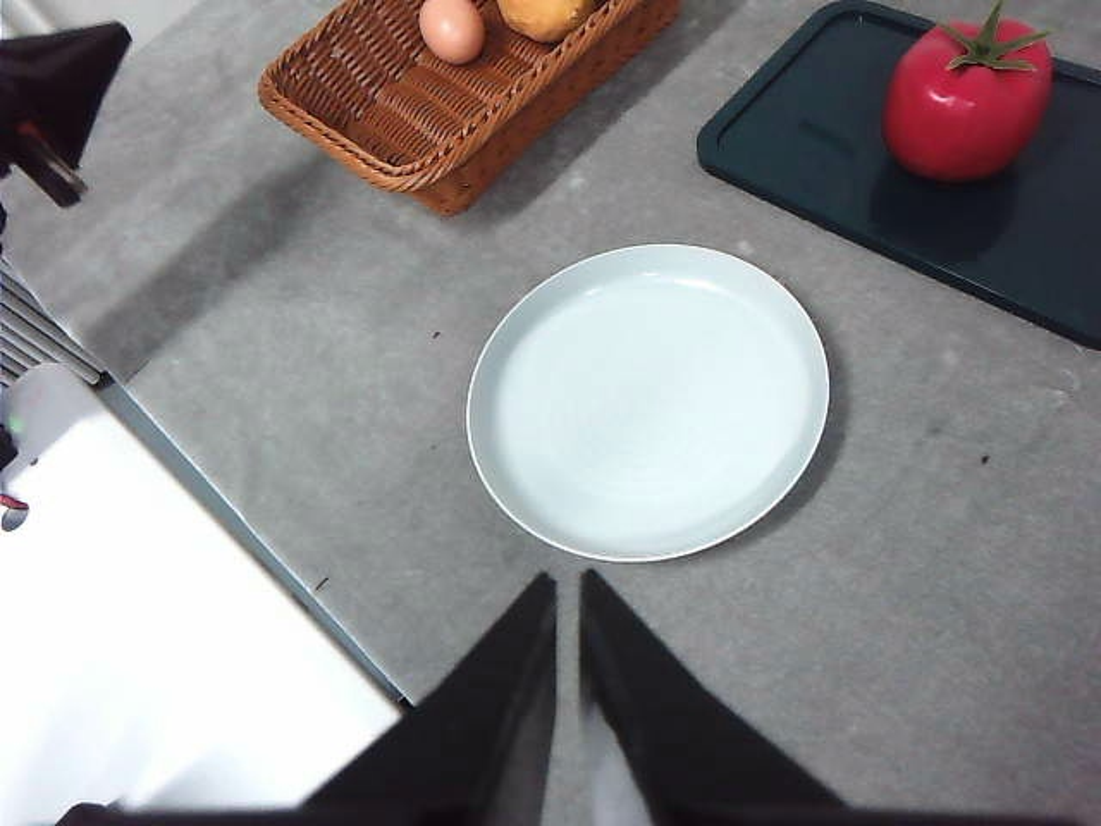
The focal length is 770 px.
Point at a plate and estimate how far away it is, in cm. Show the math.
Pixel: (649, 401)
Edges: (467, 403), (828, 403)
Span in pixels = 828 - 467 = 361 px
True span ≈ 18.4 cm
Distance from the camera = focal length · true span / span in pixels = 770 · 18.4 / 361 = 39.2 cm
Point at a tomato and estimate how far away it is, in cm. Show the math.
Pixel: (964, 97)
Edges: (902, 57), (1032, 134)
Span in pixels = √((1032 - 902)² + (134 - 57)²) = 151 px
True span ≈ 7.4 cm
Distance from the camera = focal length · true span / span in pixels = 770 · 7.4 / 151 = 37.7 cm
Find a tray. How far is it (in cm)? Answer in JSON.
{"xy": [809, 145], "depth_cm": 46.2}
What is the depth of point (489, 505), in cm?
40.6
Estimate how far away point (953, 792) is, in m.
0.298
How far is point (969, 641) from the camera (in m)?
0.321
